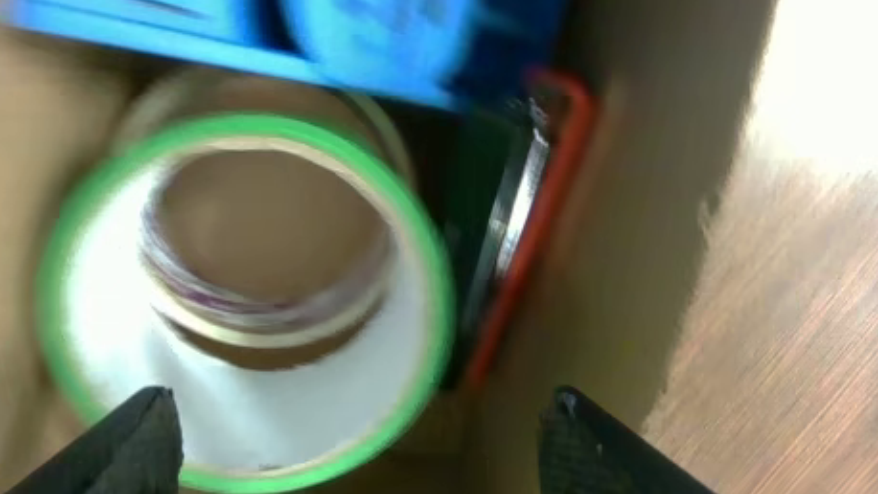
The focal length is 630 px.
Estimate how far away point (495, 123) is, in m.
0.164
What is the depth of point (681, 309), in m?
0.125
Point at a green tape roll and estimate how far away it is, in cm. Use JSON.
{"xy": [286, 426], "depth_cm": 16.3}
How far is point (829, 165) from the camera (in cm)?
21.8
